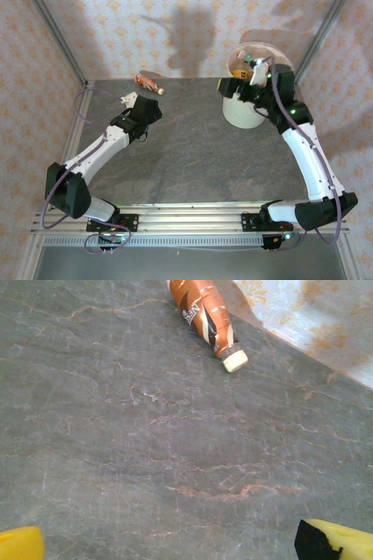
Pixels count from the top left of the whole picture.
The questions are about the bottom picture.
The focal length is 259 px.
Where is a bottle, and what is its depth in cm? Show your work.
Location: (206, 314)
Edge pixels: (195, 328), (227, 312)
Size in pixels = sqrt((227 - 195)**2 + (328 - 312)**2) = 36 px
Physical size ~ 4.8 cm
Depth = focal length * physical size / size in pixels = 259 * 4.8 / 36 = 34.5 cm
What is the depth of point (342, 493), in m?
0.353
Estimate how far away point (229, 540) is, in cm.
29.1
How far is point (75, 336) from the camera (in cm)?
33.7
